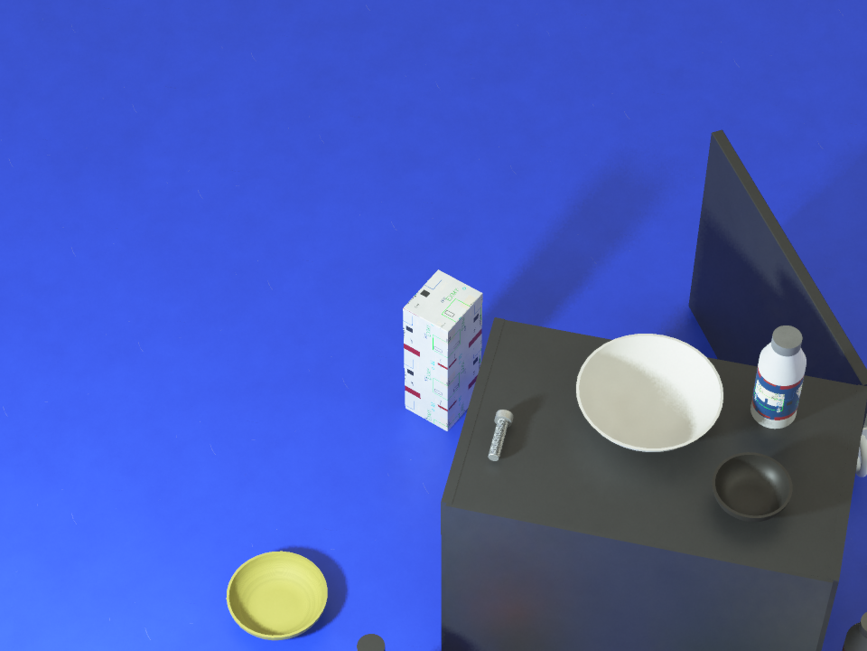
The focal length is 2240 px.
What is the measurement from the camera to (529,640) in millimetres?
2448

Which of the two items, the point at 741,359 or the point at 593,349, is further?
the point at 741,359

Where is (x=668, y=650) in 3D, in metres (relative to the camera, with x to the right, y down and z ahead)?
(0.252, 0.347, 2.395)

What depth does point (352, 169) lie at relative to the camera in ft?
9.897

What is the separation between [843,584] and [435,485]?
0.494 meters

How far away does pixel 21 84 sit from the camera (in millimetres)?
3120

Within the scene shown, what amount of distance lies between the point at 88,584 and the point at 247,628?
0.685 ft

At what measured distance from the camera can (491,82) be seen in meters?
3.118

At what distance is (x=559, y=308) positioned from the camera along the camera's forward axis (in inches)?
112.72

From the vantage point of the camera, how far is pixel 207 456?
272.1cm

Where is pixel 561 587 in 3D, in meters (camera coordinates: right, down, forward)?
(0.134, 0.275, 2.350)

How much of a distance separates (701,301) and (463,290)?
1.152 feet

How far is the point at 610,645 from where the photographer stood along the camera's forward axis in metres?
2.415

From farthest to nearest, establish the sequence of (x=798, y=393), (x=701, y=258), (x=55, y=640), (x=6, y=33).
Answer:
1. (x=6, y=33)
2. (x=701, y=258)
3. (x=55, y=640)
4. (x=798, y=393)

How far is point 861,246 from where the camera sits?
2927 millimetres

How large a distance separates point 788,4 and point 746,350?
0.726m

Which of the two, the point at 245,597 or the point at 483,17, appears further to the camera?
the point at 483,17

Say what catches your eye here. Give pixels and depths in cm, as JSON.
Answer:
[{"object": "bowl", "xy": [649, 392], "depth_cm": 236.9}]
